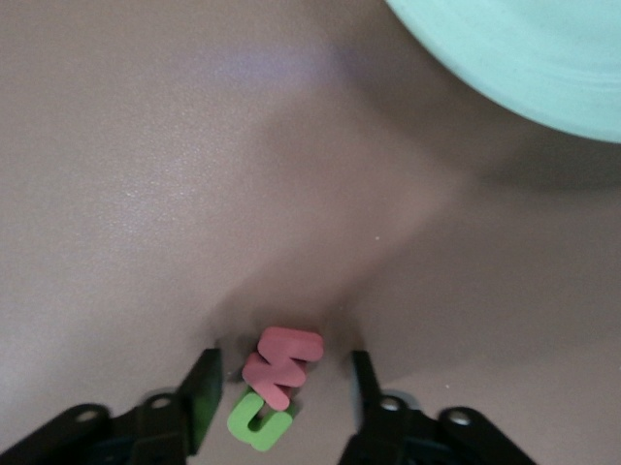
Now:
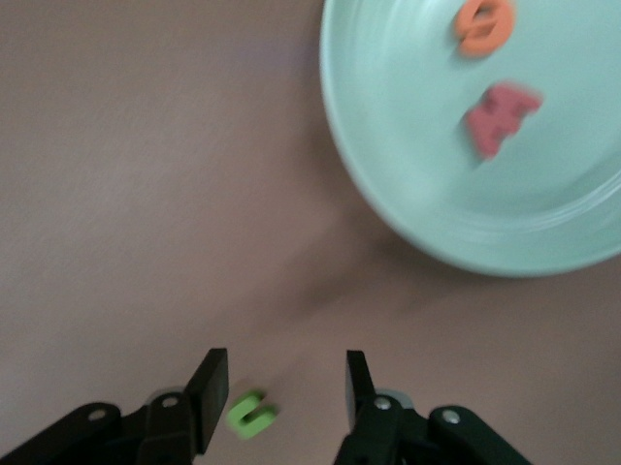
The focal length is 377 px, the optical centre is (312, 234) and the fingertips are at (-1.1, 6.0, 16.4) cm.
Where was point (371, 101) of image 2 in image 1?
out of view
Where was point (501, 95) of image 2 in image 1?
out of view
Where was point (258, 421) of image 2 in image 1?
[271, 425]
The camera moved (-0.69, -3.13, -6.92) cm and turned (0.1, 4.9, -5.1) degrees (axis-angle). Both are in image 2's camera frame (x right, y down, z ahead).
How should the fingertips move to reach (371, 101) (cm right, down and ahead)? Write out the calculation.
Same point in image 1: out of view, so can't triangulate
Depth by eye ≈ 17.8 cm
Right of the camera = (x - centre x) × depth / focal length = (371 - 312) × 17.8 / 377 = 2.8 cm
Down from the camera = (y - centre y) × depth / focal length = (101 - 234) × 17.8 / 377 = -6.3 cm
Offset = (right, down, depth) - fingertips = (2.8, -6.3, 17.8) - (-1.1, 6.0, 16.4) = (3.9, -12.3, 1.4) cm
Between the fingers? no
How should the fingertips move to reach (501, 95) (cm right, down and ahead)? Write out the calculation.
Same point in image 1: out of view, so can't triangulate
Depth by eye ≈ 17.9 cm
Right of the camera = (x - centre x) × depth / focal length = (501 - 312) × 17.9 / 377 = 9.0 cm
Down from the camera = (y - centre y) × depth / focal length = (95 - 234) × 17.9 / 377 = -6.6 cm
Offset = (right, down, depth) - fingertips = (9.0, -6.6, 17.9) - (-1.1, 6.0, 16.4) = (10.1, -12.6, 1.5) cm
Between the fingers? no
